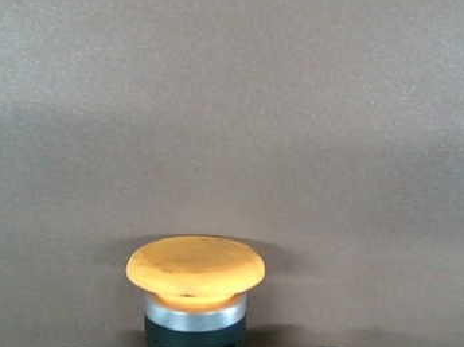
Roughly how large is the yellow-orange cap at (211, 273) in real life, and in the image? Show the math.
True size ≈ 3.9 cm
Edges: (127, 273), (264, 273)
Apparent size = 264 − 127 = 137 px
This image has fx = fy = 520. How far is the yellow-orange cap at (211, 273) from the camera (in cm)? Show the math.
Depth = focal length × true size / apparent size = 520 × 3.9 / 137 = 14.8 cm
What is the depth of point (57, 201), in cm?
16.4
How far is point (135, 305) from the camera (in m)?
0.168
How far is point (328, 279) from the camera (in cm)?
16.6
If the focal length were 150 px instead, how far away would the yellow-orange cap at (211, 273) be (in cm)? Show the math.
Depth = focal length × true size / apparent size = 150 × 3.9 / 137 = 4.3 cm
